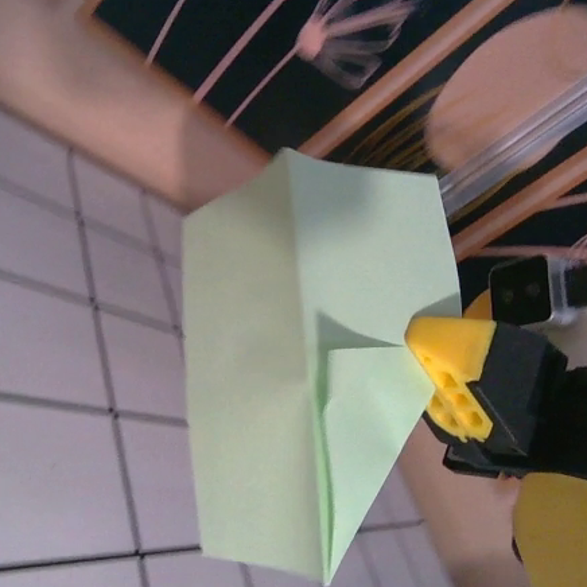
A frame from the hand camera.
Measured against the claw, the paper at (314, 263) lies right.
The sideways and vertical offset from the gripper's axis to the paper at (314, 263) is 3.1 centimetres right and 2.2 centimetres down.
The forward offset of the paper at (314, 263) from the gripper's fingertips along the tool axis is 16.6 centimetres.
